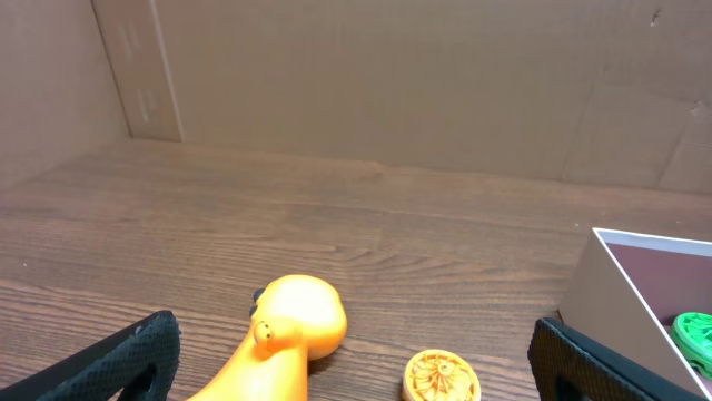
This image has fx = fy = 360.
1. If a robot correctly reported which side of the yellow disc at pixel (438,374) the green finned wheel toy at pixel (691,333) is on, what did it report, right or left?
Right
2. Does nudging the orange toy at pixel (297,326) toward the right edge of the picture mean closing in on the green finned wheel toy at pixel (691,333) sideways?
Yes
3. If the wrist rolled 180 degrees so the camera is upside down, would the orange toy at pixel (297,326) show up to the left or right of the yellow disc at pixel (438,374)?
Right
